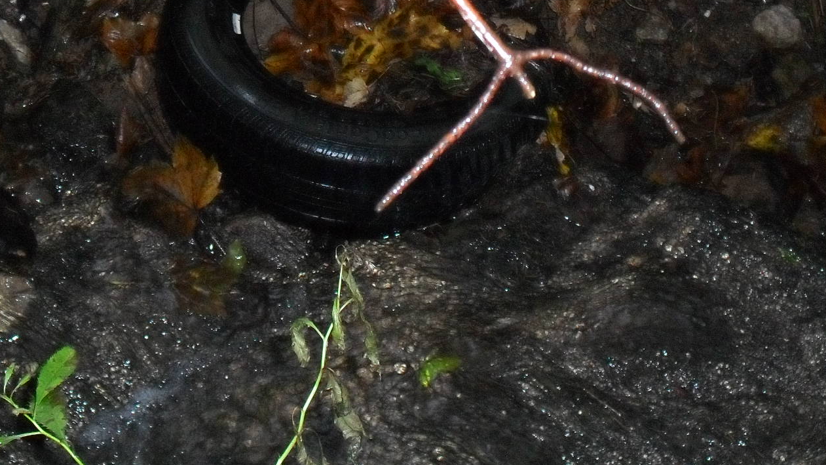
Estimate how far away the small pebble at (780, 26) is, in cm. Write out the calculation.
Edge pixels: (751, 26), (801, 26)
True size ~ 7.8 cm
Size in pixels = 801 - 751 = 50 px
Focal length ~ 2210 px
Depth = focal length * true size / size in pixels = 2210 * 7.8 / 50 = 344.8 cm
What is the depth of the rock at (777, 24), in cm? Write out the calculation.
Edge pixels: (751, 26), (801, 26)
True size ~ 7.8 cm
Size in pixels = 801 - 751 = 50 px
Depth = focal length * true size / size in pixels = 2210 * 7.8 / 50 = 344.8 cm
